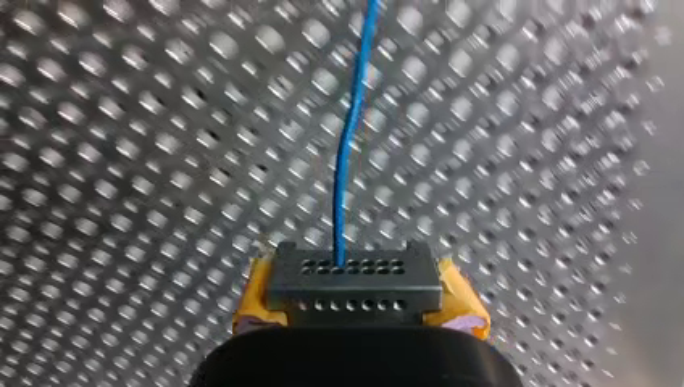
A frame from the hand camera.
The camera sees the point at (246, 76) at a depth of 21.7 centimetres.
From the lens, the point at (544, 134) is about 22.7 centimetres away.
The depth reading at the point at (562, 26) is 20.3 centimetres.
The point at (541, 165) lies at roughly 23.4 centimetres from the camera.
